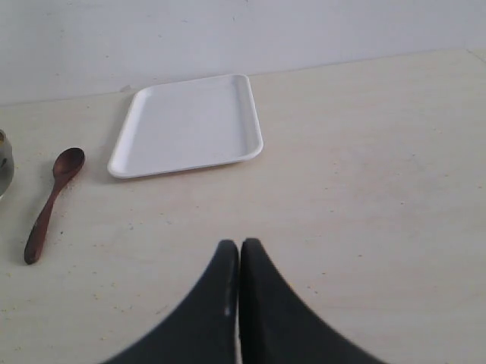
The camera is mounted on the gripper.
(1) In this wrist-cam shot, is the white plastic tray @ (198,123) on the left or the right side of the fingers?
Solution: left
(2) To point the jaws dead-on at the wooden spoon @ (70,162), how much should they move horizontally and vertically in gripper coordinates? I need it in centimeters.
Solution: To center the wooden spoon @ (70,162) on the tool axis, the gripper moves 21.8 centimeters to the left and 9.5 centimeters down.
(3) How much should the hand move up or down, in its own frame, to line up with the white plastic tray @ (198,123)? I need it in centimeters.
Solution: The TCP, moving up or down in the gripper frame to center on the white plastic tray @ (198,123), needs to go 5.9 centimeters down.
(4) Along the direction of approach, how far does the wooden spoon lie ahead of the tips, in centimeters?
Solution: Still 36.2 centimeters.
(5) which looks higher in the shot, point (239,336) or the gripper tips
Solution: The gripper tips are higher in the shot.
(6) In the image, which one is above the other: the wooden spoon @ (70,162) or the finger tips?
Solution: The wooden spoon @ (70,162) appears above the finger tips in the image.
